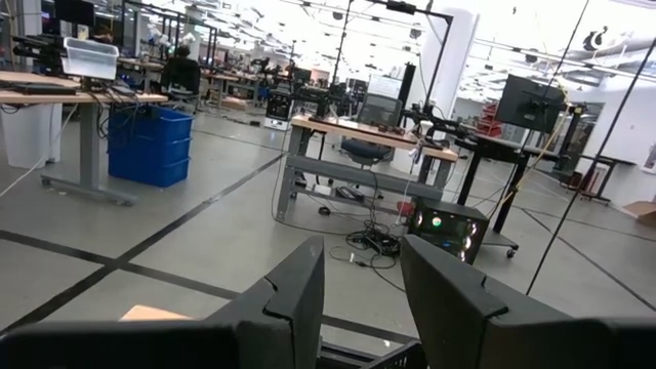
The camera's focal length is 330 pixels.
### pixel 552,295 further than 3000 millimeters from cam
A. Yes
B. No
B

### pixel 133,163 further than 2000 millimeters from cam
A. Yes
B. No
A

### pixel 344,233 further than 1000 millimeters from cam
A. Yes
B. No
A

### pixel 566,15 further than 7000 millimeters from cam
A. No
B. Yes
A

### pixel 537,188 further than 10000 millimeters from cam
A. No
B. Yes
A

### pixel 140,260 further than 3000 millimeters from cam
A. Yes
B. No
B

